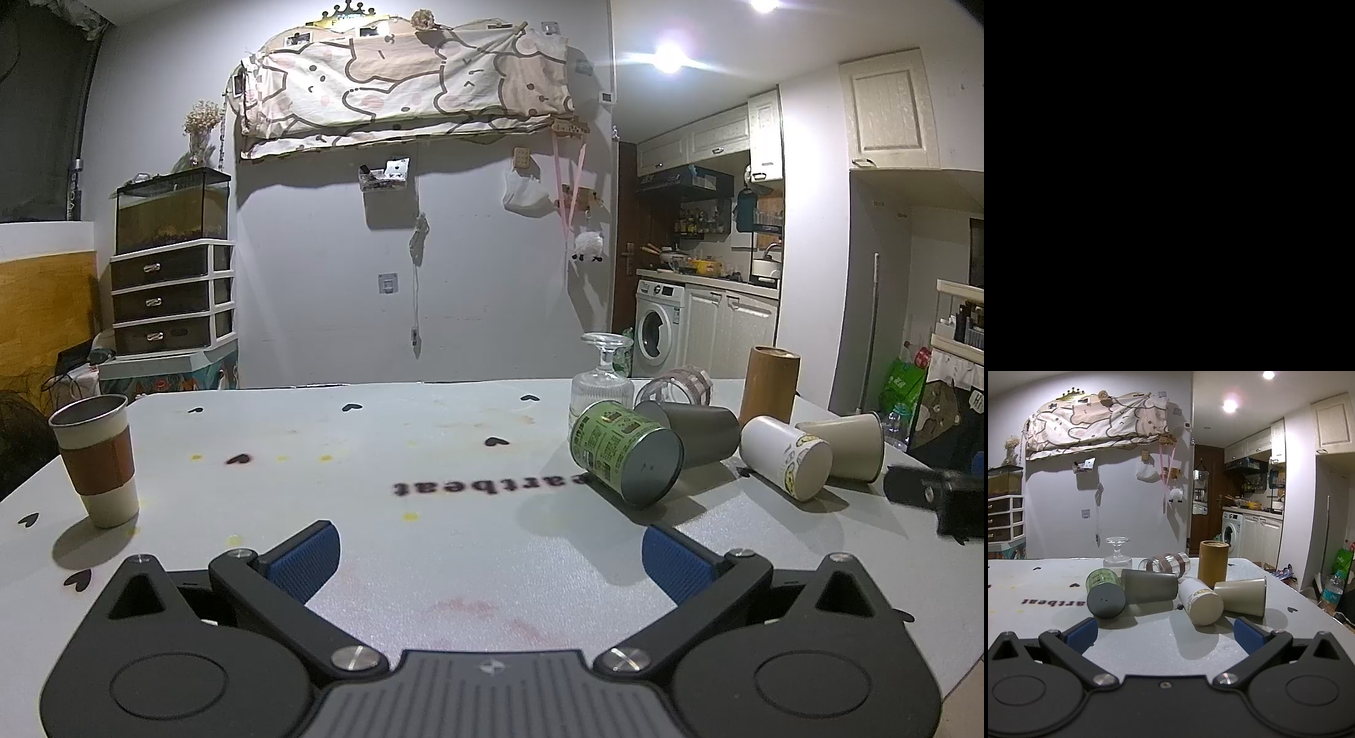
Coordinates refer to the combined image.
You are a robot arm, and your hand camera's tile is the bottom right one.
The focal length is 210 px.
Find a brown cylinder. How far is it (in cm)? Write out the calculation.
Pixel: (1212, 563)
Edges: (1198, 563), (1227, 565)
Size in pixels = sqrt((1227 - 1198)^2 + (565 - 563)^2) = 29 px
True size: about 6.5 cm
Distance = focal length * true size / size in pixels = 210 * 6.5 / 29 = 47.1 cm
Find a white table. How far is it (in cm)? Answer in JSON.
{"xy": [1021, 579], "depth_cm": 49.0}
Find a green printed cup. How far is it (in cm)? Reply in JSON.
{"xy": [1105, 593], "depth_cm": 34.5}
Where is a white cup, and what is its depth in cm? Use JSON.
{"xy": [1201, 601], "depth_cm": 33.4}
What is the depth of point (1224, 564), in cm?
45.1
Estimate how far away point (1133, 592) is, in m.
0.383
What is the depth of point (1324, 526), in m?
1.361
